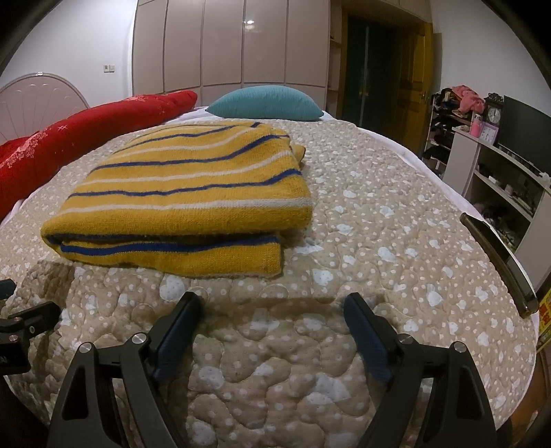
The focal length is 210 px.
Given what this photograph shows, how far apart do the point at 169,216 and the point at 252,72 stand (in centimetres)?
235.8

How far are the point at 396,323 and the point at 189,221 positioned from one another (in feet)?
0.466

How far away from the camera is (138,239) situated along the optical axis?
0.401 feet

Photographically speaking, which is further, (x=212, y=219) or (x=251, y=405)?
(x=212, y=219)

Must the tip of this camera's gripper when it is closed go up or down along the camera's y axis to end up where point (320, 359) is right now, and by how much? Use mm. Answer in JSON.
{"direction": "down", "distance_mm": 28}

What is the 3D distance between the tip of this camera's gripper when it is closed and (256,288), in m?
0.010

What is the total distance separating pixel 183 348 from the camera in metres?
0.084

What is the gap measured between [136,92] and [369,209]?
110.22 inches

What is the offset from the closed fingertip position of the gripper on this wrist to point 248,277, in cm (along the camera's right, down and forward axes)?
(-1.4, -1.0, 0.5)

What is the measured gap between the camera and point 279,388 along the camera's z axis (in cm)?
8.5

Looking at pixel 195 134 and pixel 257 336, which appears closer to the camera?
pixel 257 336

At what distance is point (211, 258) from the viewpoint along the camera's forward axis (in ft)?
0.420

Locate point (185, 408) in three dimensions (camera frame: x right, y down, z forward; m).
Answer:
(-0.042, 0.085, 0.073)

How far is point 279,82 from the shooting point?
1.824 metres

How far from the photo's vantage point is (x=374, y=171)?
294mm

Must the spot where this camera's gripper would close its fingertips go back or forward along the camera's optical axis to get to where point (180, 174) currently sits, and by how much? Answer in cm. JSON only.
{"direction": "forward", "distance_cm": 2.3}

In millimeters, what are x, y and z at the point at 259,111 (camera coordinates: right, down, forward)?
(-37, -475, 707)

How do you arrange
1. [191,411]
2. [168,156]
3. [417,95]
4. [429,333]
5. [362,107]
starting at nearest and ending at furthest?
[191,411] < [429,333] < [168,156] < [417,95] < [362,107]

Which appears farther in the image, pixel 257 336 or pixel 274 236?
pixel 274 236

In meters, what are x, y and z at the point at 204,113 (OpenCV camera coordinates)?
(-0.334, -0.635, 0.933)

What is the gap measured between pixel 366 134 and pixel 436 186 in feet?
1.057

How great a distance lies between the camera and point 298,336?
107 mm

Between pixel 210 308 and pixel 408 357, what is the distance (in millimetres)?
106

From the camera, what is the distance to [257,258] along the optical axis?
12.8 centimetres

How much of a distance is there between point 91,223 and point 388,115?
375.5cm

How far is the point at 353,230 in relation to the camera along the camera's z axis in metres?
0.176

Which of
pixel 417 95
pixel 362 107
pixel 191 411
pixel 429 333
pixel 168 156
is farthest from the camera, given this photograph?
pixel 362 107
